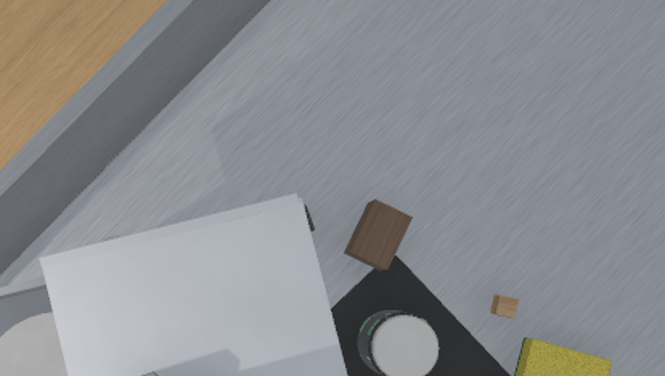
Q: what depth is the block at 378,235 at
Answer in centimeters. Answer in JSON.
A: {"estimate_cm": 120.2}
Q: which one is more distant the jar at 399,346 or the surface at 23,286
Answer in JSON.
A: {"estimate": "jar at 399,346"}
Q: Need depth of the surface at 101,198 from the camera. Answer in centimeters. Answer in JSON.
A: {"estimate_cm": 122.2}
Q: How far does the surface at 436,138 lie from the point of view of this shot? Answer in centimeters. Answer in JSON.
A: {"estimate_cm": 128.8}
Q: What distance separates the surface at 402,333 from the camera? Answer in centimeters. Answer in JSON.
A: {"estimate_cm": 114.3}
